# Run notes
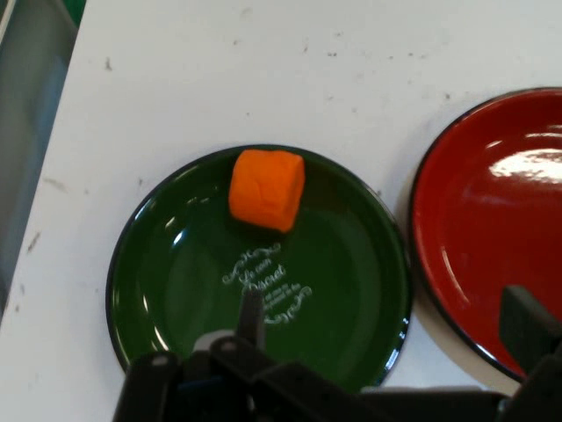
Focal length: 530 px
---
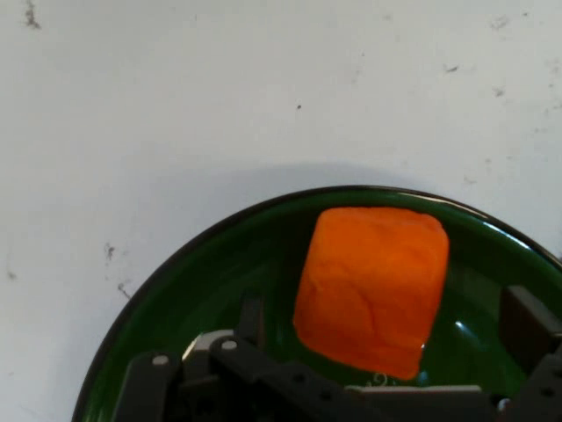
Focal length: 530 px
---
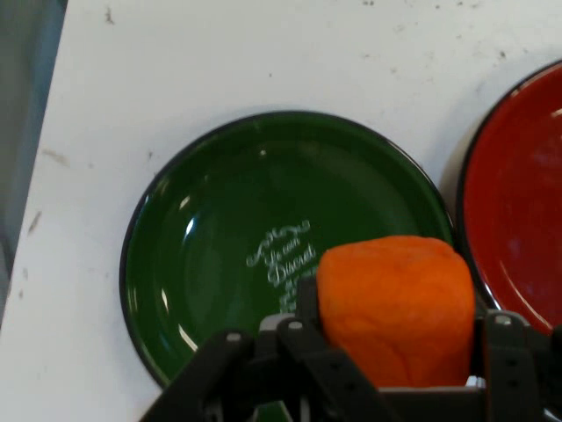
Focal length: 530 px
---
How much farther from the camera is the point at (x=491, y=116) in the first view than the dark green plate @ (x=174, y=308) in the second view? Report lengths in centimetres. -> 21 centimetres
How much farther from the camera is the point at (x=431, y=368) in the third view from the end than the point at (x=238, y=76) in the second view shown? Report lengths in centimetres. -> 12 centimetres
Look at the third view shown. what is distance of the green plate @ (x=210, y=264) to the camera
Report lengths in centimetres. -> 38 centimetres
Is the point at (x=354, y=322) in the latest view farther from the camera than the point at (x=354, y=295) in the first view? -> No
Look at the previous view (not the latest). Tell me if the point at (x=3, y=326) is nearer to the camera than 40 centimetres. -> Yes
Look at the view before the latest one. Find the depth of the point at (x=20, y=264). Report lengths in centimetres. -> 25 centimetres
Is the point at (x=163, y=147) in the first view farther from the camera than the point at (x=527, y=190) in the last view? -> Yes
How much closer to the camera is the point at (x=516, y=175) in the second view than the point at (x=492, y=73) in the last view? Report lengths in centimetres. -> 16 centimetres
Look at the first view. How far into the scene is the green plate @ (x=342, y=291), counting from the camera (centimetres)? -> 41 centimetres
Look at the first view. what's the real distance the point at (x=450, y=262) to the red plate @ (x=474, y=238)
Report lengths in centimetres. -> 3 centimetres
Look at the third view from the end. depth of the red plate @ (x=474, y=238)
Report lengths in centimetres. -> 42 centimetres
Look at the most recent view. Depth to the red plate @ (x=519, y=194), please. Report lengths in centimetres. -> 37 centimetres
